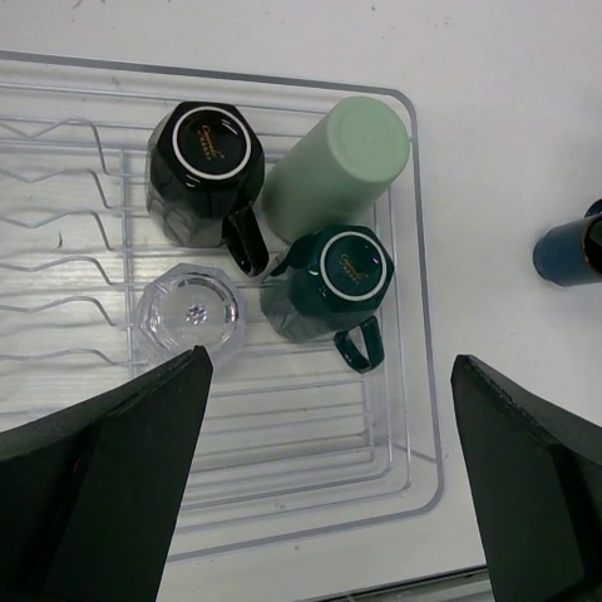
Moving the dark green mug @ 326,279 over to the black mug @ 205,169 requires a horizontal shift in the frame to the left.
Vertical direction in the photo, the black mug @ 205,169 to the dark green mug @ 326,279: down.
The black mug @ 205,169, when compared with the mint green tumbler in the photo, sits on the left.
